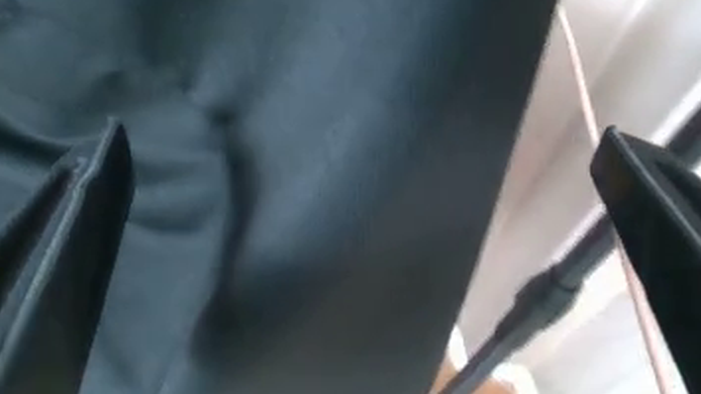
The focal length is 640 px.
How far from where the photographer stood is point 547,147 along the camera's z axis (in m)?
0.980

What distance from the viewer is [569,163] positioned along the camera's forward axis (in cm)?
97.1

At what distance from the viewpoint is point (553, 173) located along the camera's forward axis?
99.8 centimetres

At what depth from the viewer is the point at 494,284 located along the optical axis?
4.000 feet

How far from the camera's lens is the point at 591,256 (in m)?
0.416

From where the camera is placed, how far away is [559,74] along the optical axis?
89.7 centimetres

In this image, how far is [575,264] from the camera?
42.7 cm
